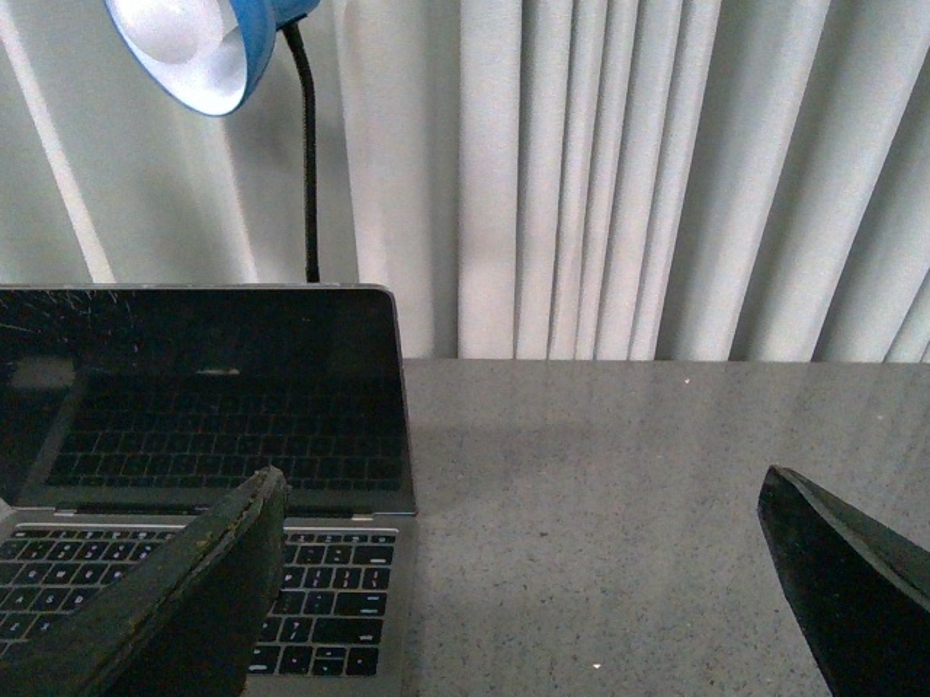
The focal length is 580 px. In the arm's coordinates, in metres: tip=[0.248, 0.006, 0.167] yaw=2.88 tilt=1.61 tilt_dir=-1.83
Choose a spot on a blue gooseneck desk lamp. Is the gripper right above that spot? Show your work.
Blue gooseneck desk lamp: pixel (204, 51)
Going straight down, the gripper lands: below the image
Offset right in the image ≈ -0.168 m
Offset up in the image ≈ 0.319 m
Image right, in the arm's axes = (cos(yaw), sin(yaw)) = (cos(2.88), sin(2.88)) = (-0.966, 0.259)
Image up, in the arm's axes = (-sin(yaw), cos(yaw)) = (-0.259, -0.966)
Move = offset right × image right + offset up × image up = -0.168 × (-0.966, 0.259) + 0.319 × (-0.259, -0.966) = (0.080, -0.352) m
New position = tip + move = (0.248, 0.006) + (0.080, -0.352) = (0.328, -0.346) m
Length of the move = √(0.080² + (-0.352)²) = 0.361 m
Lined up (within 0.02 m)? 0.361 ≥ 0.02, so no
